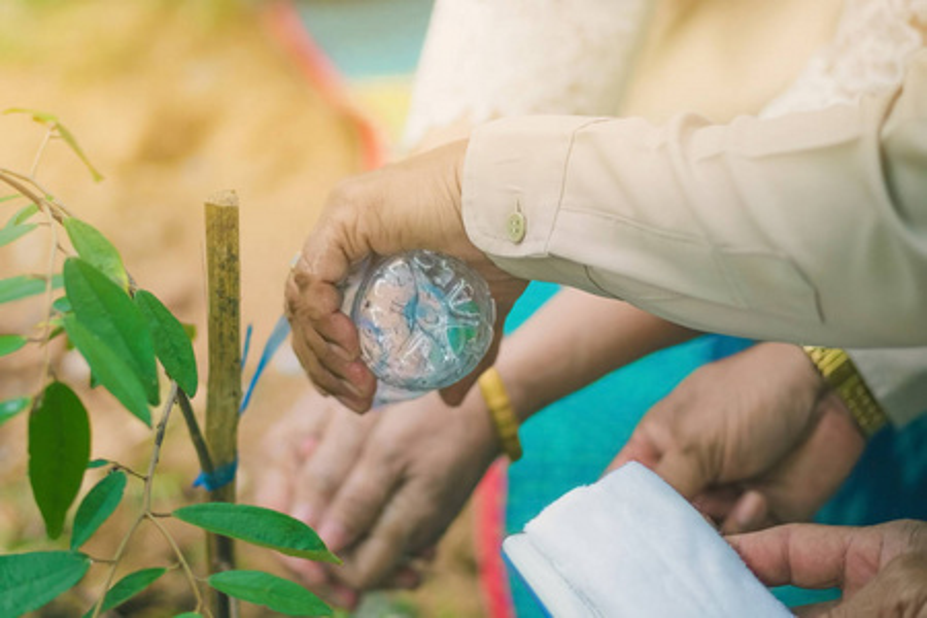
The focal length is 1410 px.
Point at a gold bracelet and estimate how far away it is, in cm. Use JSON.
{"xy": [501, 413], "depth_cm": 98.1}
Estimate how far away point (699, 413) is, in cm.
93.3
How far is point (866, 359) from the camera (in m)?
0.94
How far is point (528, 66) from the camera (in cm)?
107.9
